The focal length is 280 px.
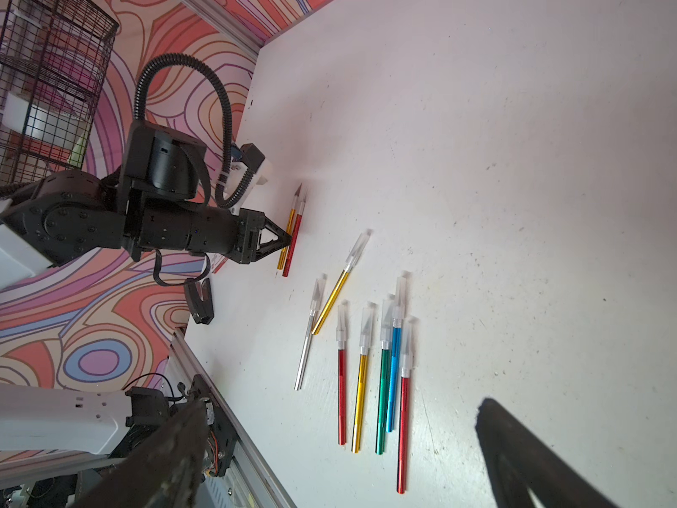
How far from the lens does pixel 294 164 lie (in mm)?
505

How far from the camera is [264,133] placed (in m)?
0.614

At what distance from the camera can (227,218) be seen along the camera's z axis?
0.376 m

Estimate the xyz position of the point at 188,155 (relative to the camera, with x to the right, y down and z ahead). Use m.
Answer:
(-0.158, -0.097, 0.303)

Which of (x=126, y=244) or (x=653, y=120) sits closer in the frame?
(x=653, y=120)

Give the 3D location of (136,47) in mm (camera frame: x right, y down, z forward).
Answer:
(-430, -411, 614)

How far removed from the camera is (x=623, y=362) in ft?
0.589

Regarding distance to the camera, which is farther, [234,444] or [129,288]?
[129,288]

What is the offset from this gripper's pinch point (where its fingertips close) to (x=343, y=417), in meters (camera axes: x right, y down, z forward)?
(0.003, 0.124, 0.231)

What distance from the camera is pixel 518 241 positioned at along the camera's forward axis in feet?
0.771

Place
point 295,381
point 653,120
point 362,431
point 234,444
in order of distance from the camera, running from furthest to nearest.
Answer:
point 234,444 → point 295,381 → point 362,431 → point 653,120

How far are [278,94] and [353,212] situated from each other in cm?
37.9

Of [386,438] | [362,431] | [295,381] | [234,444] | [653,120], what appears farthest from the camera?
[234,444]

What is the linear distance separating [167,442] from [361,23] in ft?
1.787

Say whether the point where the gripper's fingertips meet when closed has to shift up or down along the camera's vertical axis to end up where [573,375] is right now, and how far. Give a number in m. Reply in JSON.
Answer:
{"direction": "down", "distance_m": 0.029}

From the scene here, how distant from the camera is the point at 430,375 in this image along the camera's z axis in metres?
0.265

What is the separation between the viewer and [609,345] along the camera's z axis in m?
0.185

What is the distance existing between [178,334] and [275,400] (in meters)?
0.439

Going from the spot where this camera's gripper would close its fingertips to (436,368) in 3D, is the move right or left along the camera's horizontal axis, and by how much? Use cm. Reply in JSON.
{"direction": "right", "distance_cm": 8.9}

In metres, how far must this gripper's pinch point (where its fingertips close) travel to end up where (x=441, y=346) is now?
0.195

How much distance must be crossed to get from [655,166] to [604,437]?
0.556ft

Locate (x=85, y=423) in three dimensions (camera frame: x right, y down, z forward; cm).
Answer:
(-33.9, 21.2, 38.8)

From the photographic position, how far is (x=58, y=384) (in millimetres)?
626

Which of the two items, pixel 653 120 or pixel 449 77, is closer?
pixel 653 120

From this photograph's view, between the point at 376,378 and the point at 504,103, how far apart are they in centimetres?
28.6

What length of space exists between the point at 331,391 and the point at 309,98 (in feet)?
1.482

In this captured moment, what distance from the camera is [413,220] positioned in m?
0.311
